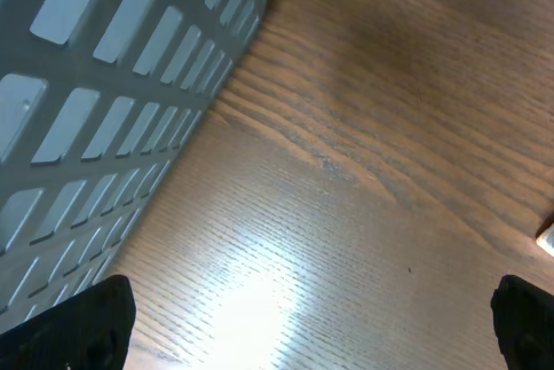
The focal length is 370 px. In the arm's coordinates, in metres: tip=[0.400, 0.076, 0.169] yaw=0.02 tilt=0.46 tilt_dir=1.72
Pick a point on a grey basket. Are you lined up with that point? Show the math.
Grey basket: at (94, 45)
Where the gripper would land: (322, 212)
Gap right in the picture: about -0.069 m
Gap up in the picture: about 0.070 m
Picture right, in the arm's axes = (cos(yaw), sin(yaw)) = (cos(0.02), sin(0.02)) = (1.000, 0.020)
Picture up, in the arm's axes = (-sin(yaw), cos(yaw)) = (-0.020, 1.000)
Move = gap right * picture right + gap up * picture up = -0.069 * (1.000, 0.020) + 0.070 * (-0.020, 1.000) = (-0.070, 0.069) m
New position = tip + move = (0.400, 0.076) + (-0.070, 0.069) = (0.330, 0.145) m
Distance to move = sqrt((-0.070)^2 + 0.069^2) = 0.098 m
Lined up (within 0.02 m)? 0.098 >= 0.02, so no
